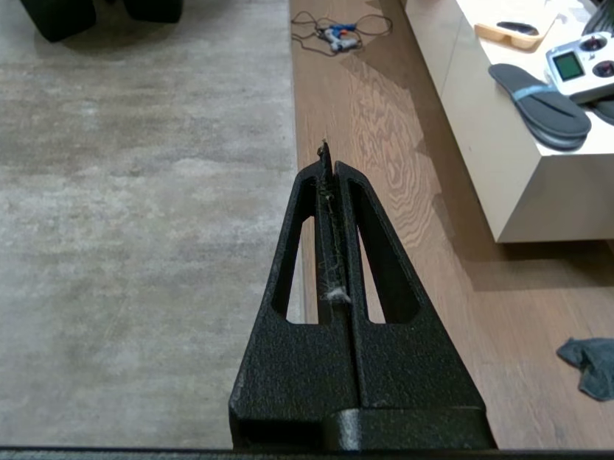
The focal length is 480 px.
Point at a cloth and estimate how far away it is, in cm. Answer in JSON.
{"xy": [605, 367], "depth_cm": 100.3}
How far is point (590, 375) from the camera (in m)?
1.026
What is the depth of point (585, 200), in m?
1.039
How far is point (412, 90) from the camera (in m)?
1.726
